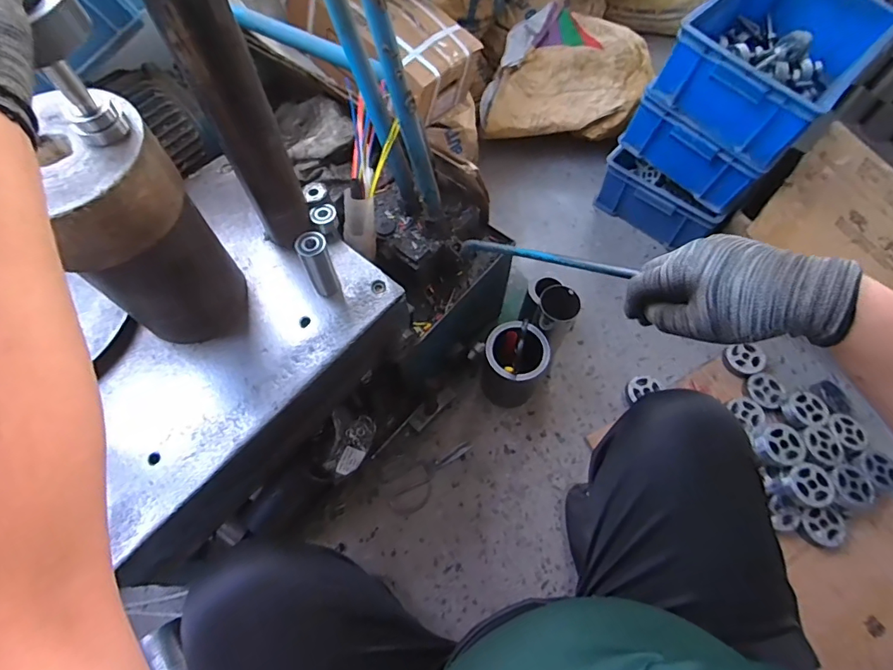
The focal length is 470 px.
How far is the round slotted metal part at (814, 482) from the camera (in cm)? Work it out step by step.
Edge pixels: (787, 485), (834, 485)
True size ~ 8.6 cm
Size in the image = 834 - 787 = 47 px
Depth = focal length * true size / size in the image = 470 * 8.6 / 47 = 86.0 cm
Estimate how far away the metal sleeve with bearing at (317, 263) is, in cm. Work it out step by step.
Edge pixels: (305, 232), (334, 296)
True size ~ 8.7 cm
Size in the image = sqrt((334 - 305)**2 + (296 - 232)**2) = 70 px
Depth = focal length * true size / size in the image = 470 * 8.7 / 70 = 58.4 cm
